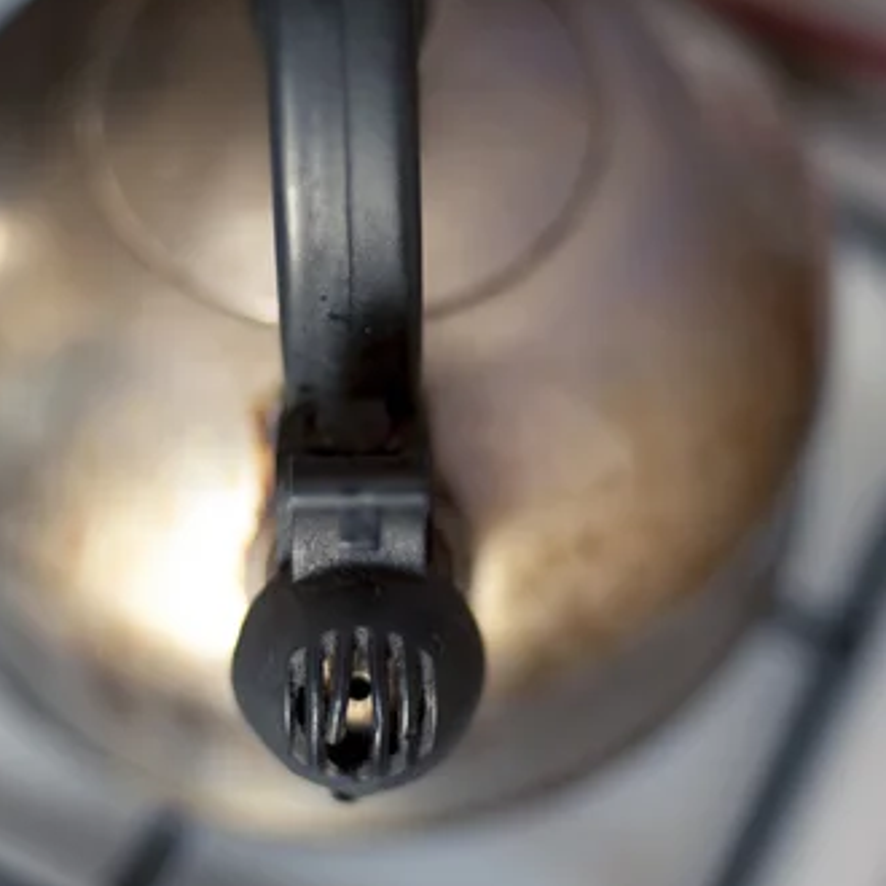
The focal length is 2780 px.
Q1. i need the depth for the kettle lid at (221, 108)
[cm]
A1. Roughly 60.5 centimetres.

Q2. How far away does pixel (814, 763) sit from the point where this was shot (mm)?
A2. Its depth is about 683 millimetres.

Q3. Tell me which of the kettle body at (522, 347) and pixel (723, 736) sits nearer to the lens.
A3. That's the kettle body at (522, 347).

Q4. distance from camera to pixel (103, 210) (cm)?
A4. 60.7 centimetres, roughly.

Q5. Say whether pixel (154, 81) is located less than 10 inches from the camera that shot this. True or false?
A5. false

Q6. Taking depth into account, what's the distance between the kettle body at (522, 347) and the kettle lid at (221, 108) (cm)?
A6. Estimated: 8.4 centimetres.

